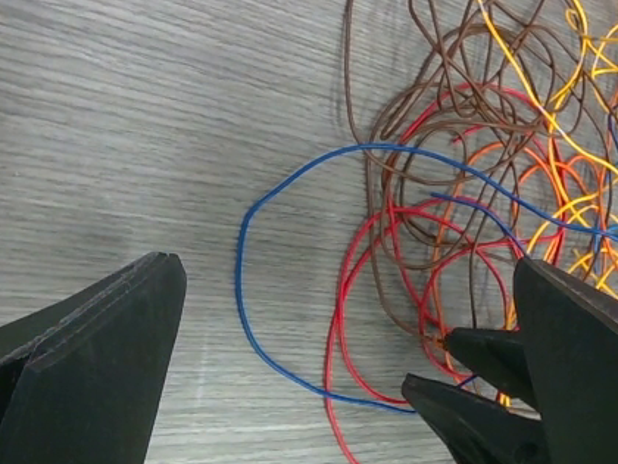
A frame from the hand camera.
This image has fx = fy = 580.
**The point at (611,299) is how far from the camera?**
Somewhere near 10.6cm.

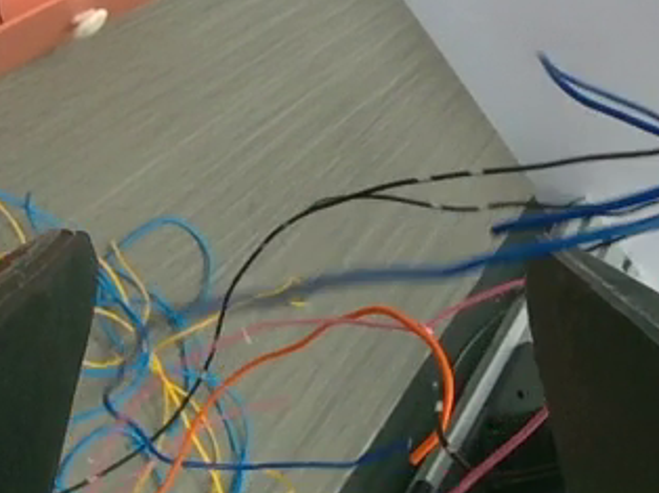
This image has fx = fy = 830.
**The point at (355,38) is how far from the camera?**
Somewhere near 62.3cm.

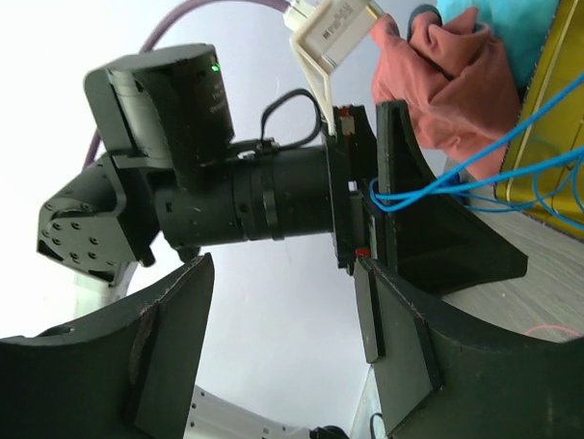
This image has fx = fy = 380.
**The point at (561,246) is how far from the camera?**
Somewhere near 29.7cm.

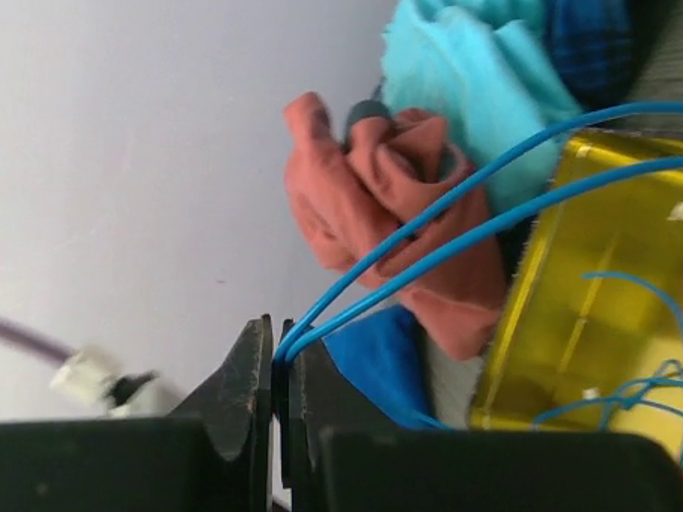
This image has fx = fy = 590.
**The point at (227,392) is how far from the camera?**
Somewhere near 9.3cm.

